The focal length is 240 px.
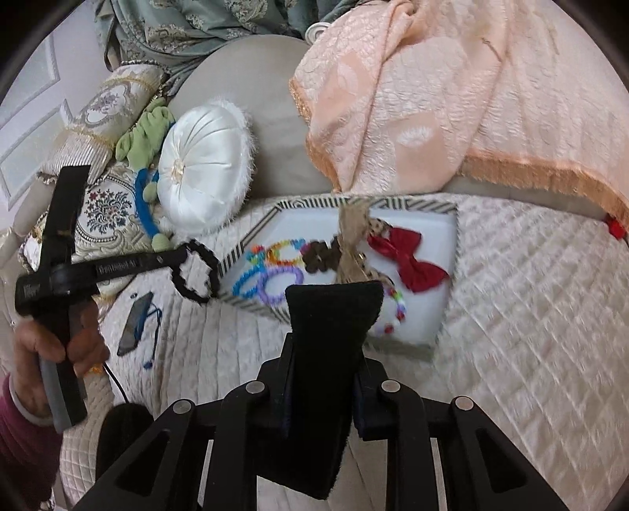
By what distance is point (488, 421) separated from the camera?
53mm

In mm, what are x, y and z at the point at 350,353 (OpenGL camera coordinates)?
(14, -30, -94)

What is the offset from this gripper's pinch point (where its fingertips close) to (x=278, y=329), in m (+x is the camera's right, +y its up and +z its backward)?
(-0.047, -0.026, -0.161)

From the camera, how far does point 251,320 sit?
316 millimetres

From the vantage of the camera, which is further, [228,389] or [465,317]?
[228,389]

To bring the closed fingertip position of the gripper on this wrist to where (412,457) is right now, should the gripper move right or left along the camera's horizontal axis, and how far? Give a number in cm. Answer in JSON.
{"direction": "right", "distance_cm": 2.4}

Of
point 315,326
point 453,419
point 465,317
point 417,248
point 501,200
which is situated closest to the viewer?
point 453,419

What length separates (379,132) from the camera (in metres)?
0.379

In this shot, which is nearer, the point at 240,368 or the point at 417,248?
the point at 240,368

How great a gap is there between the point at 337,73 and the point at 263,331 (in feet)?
1.512

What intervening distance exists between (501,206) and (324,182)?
15.49 inches

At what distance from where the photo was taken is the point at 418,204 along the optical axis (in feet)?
1.077

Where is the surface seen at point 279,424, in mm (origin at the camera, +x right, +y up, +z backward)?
(-11, -45, -65)

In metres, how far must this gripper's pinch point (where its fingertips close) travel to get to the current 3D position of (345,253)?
0.171

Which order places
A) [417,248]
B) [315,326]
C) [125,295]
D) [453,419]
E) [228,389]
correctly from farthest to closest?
[125,295], [417,248], [228,389], [315,326], [453,419]

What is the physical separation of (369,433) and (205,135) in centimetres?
62.7

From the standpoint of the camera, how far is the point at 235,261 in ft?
1.300

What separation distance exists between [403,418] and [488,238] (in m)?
0.324

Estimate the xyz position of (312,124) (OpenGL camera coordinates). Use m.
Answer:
(-0.008, 0.304, -0.409)

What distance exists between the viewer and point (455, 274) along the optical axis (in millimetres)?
217

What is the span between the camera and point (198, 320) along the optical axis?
355mm

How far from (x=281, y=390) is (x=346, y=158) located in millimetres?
460

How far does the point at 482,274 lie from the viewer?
9.74 inches

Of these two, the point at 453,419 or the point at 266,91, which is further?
the point at 266,91

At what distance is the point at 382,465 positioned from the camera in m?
0.151

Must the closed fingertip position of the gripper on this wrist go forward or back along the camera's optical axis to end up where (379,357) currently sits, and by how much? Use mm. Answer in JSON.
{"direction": "forward", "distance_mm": 95}

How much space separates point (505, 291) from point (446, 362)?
117 millimetres
